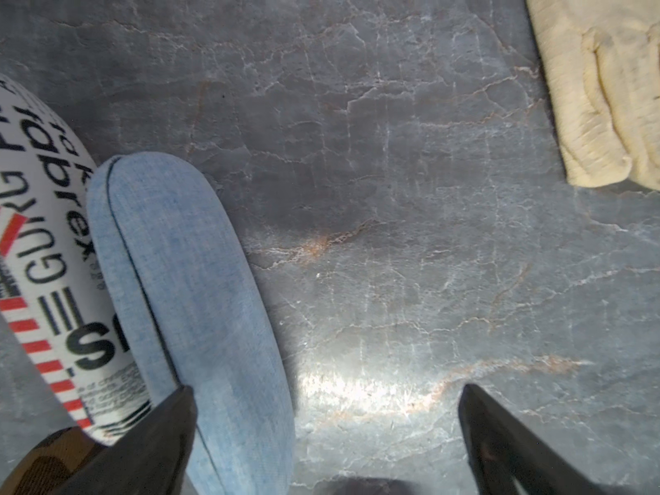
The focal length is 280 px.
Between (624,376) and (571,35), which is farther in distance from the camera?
(624,376)

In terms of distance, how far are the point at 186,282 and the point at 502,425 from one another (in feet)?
0.330

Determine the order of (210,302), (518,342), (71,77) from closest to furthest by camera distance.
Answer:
(210,302) < (71,77) < (518,342)

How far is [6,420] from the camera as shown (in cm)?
16.0

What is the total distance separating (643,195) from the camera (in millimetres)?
169

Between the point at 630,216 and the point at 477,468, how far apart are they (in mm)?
178

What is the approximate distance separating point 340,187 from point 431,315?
0.294ft

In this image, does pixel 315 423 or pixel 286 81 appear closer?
pixel 286 81

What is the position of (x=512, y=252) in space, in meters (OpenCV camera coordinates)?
(0.107, 0.002, 0.168)

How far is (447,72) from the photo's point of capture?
15.3 centimetres

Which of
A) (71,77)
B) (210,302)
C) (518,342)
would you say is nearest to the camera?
(210,302)

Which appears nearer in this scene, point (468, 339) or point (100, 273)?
point (100, 273)

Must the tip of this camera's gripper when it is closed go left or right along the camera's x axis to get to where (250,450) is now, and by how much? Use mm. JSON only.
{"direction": "left", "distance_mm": 28}

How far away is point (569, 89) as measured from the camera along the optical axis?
15.1cm

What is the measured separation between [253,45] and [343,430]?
21.5cm

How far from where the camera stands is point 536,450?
0.063m

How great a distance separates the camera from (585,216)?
0.168 metres

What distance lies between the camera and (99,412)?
0.101m

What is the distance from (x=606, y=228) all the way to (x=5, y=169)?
28.8 cm

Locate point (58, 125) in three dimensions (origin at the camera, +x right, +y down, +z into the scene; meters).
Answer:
(-0.125, -0.052, 0.122)

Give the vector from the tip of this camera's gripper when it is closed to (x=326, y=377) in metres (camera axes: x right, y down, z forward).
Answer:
(0.001, 0.024, 0.074)

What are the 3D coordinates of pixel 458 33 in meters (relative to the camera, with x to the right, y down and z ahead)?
(0.069, -0.108, 0.151)

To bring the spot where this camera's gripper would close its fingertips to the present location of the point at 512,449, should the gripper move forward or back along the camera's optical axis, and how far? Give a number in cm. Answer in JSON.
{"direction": "back", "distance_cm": 3.2}

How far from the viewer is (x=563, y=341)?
17.7cm

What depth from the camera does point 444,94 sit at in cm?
15.4

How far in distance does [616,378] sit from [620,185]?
0.112m

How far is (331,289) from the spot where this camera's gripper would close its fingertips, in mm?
73
